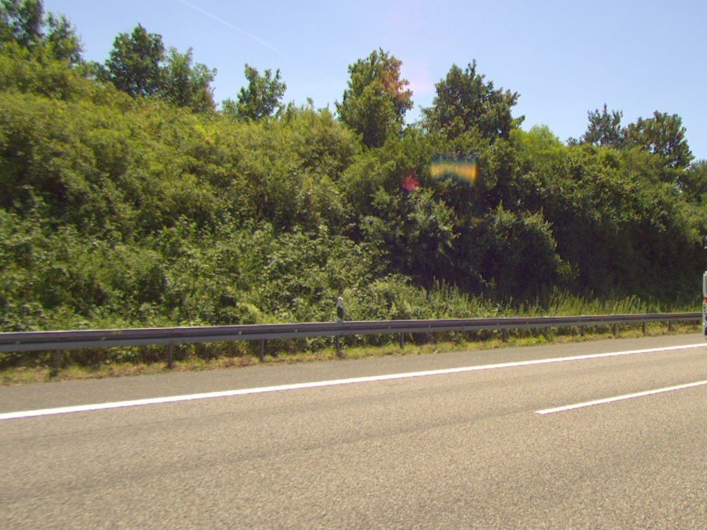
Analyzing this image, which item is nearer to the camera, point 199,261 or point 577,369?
point 577,369

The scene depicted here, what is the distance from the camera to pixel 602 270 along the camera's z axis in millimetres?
29220

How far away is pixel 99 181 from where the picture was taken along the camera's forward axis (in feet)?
60.1

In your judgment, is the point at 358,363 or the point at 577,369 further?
the point at 358,363

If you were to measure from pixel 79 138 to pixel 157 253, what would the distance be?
182 inches

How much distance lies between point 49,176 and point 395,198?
34.5 feet

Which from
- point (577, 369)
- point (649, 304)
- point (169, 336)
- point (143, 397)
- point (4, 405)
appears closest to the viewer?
point (4, 405)

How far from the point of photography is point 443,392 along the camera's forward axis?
9149mm

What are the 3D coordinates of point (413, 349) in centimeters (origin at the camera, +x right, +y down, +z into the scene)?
(155, 208, 1627)

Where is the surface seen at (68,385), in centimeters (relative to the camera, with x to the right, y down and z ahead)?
(-433, 179, 1018)

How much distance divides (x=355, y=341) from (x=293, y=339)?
1.81 metres

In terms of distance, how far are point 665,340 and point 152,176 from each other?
15.9 meters

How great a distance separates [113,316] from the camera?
570 inches

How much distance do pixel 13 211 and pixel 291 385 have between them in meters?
10.8

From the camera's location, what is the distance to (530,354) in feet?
48.3

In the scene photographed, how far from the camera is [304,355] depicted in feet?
47.2

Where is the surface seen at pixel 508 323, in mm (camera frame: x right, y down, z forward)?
(4529, 1623, 18251)

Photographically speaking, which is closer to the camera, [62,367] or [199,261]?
[62,367]

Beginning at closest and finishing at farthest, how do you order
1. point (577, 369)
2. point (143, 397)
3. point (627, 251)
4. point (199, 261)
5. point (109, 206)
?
point (143, 397) < point (577, 369) < point (199, 261) < point (109, 206) < point (627, 251)

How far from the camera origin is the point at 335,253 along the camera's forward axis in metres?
21.7

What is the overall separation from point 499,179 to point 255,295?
44.6 feet

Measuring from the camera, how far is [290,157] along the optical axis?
76.7 feet

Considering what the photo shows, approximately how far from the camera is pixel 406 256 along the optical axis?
21893 millimetres
